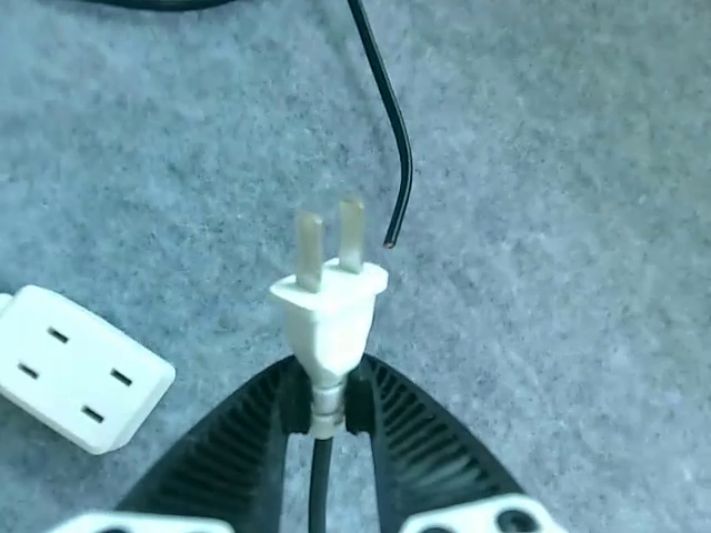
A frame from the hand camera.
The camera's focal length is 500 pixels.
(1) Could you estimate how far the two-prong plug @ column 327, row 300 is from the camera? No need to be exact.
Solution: Its depth is about 0.11 m.
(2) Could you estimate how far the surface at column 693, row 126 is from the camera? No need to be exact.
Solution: Its depth is about 0.23 m.
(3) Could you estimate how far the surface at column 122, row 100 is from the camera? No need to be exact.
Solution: Its depth is about 0.18 m.
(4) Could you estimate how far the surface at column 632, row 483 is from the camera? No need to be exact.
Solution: Its depth is about 0.19 m.
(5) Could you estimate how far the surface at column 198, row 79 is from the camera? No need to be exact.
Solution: Its depth is about 0.18 m.
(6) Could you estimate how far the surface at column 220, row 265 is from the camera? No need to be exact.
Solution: Its depth is about 0.17 m.
